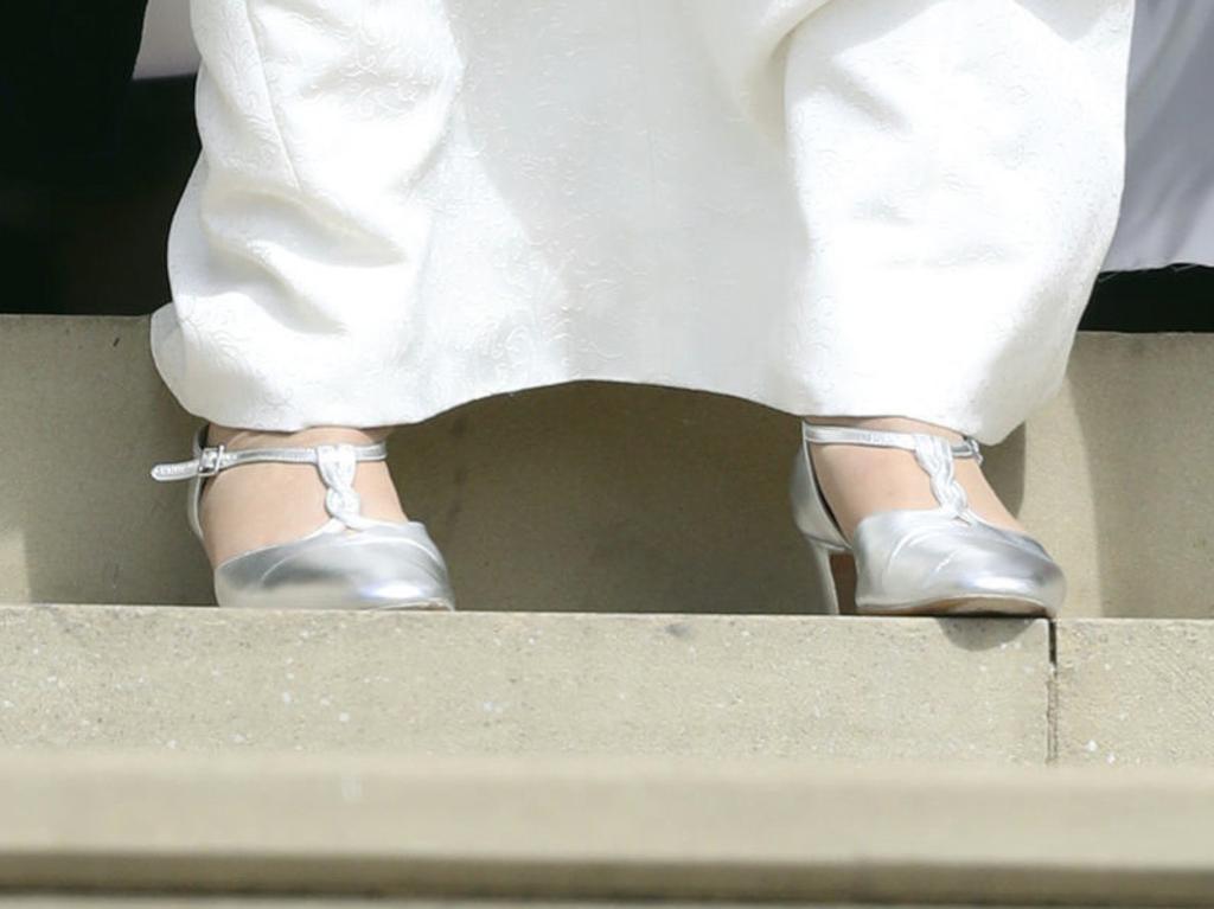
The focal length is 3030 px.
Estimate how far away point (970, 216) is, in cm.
135.4
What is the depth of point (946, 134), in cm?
135.3
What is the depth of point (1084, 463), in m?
1.59
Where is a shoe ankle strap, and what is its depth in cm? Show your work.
Pixel: (314, 455)
Opposite edges: (152, 469), (385, 458)
Apparent size = sqrt((385 - 152)^2 + (469 - 458)^2) = 233 px
Real size: about 10.5 cm
Distance from the camera = focal length * real size / apparent size = 3030 * 10.5 / 233 = 136.5 cm
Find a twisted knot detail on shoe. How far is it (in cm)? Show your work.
Pixel: (342, 486)
Opposite edges: (331, 446), (352, 529)
Apparent size = sqrt((352 - 331)^2 + (529 - 446)^2) = 86 px
Real size: about 3.9 cm
Distance from the camera = focal length * real size / apparent size = 3030 * 3.9 / 86 = 137.4 cm
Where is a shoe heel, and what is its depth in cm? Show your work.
Pixel: (835, 578)
Opposite edges: (824, 546), (845, 614)
Apparent size = sqrt((845 - 824)^2 + (614 - 546)^2) = 71 px
Real size: about 3.4 cm
Distance from the camera = focal length * real size / apparent size = 3030 * 3.4 / 71 = 145.1 cm
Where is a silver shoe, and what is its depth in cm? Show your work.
Pixel: (324, 551)
Opposite edges: (152, 473), (453, 597)
Apparent size = sqrt((453 - 152)^2 + (597 - 473)^2) = 326 px
Real size: about 14.2 cm
Distance from the camera = focal length * real size / apparent size = 3030 * 14.2 / 326 = 132.0 cm
